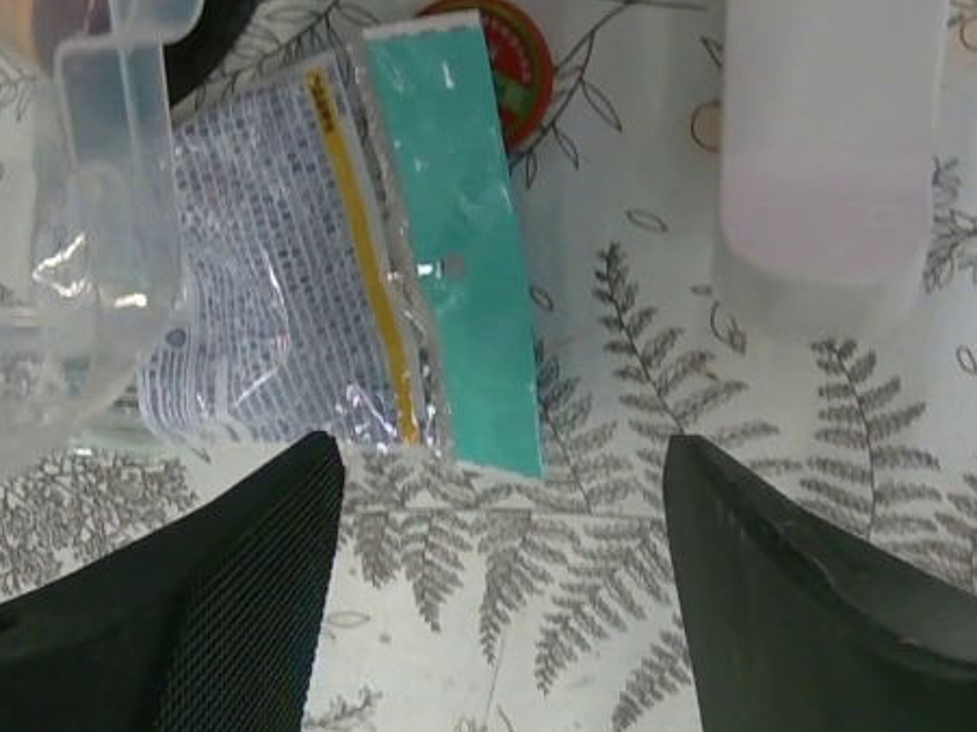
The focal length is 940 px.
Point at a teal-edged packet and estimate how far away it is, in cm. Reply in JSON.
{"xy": [419, 61], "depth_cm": 13.9}
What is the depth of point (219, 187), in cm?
15.4
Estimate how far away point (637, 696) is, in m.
0.186
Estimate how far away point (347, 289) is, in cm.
15.8
